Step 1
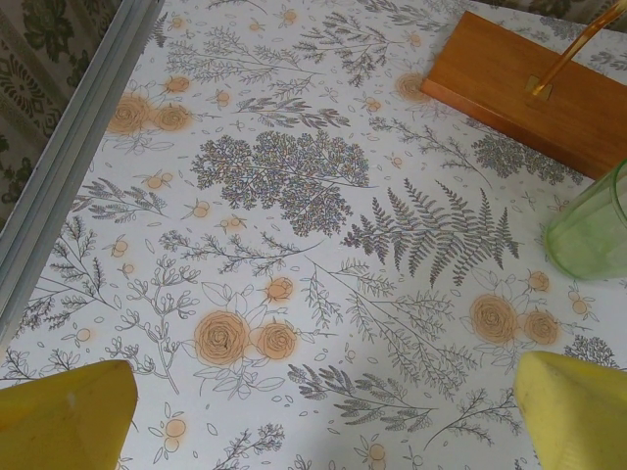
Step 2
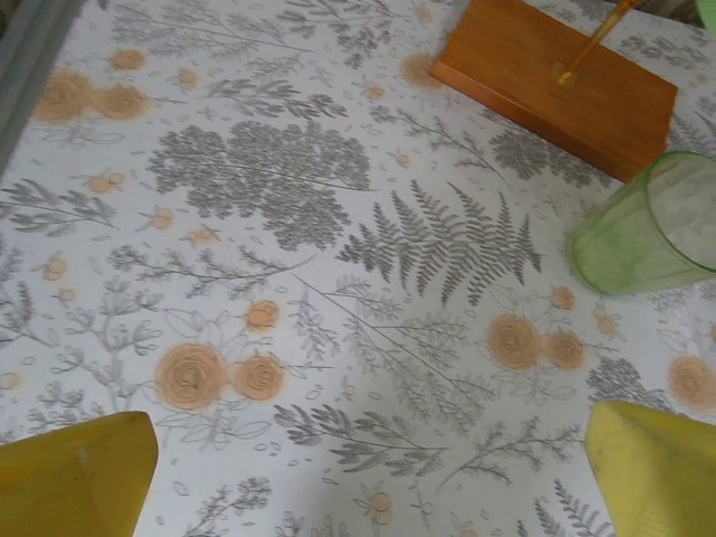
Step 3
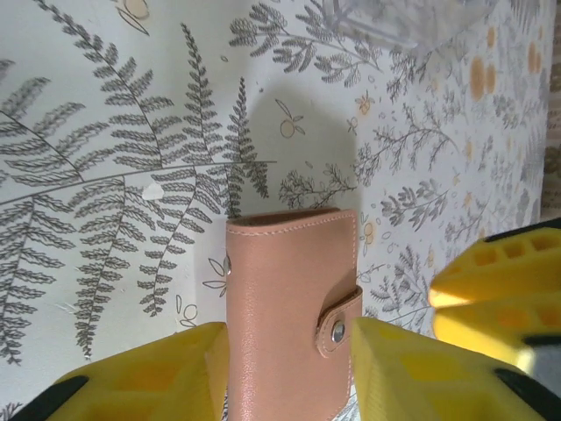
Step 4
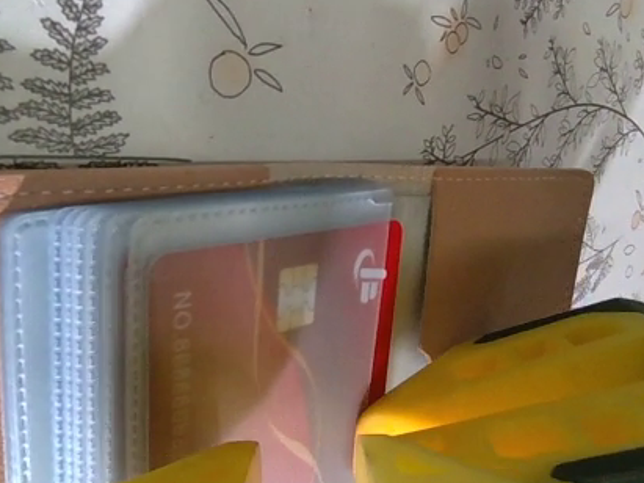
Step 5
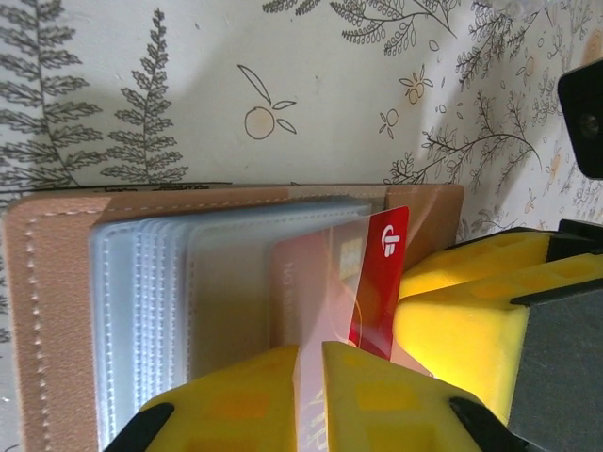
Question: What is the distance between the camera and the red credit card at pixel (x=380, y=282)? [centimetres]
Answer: Depth: 11.3 cm.

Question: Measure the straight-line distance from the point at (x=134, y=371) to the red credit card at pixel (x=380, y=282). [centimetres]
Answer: Roughly 7.0 cm in a straight line.

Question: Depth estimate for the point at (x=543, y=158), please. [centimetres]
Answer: Close to 22.7 cm.

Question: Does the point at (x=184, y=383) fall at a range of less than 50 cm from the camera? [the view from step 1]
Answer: Yes.

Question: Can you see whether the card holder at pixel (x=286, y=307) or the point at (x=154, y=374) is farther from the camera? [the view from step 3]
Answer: It's the card holder at pixel (x=286, y=307).

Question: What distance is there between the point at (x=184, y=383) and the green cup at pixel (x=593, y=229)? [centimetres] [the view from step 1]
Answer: Roughly 31.7 cm.

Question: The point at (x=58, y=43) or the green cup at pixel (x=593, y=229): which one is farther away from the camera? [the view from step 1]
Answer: The point at (x=58, y=43) lies farther out.

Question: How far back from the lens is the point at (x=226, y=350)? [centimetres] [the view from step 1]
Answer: The point at (x=226, y=350) sits about 28.1 cm away.

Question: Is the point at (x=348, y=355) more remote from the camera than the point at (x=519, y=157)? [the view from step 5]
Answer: No.

